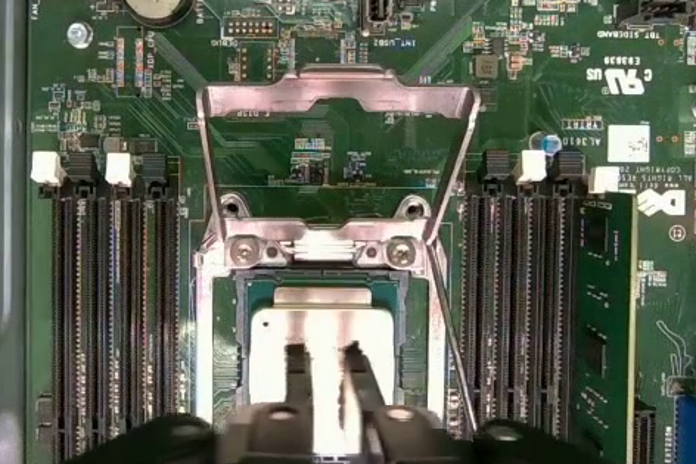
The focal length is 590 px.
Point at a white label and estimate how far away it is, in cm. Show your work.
Location: (628, 142)
Endpoints: (608, 143), (649, 143)
Apparent size = 649 - 608 = 41 px
True size: about 1.3 cm
Distance from the camera = focal length * true size / apparent size = 590 * 1.3 / 41 = 18.7 cm
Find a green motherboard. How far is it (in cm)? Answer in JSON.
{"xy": [589, 50], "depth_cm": 17.8}
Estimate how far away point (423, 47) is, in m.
0.178
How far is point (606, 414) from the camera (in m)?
0.156
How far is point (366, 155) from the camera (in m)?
0.178
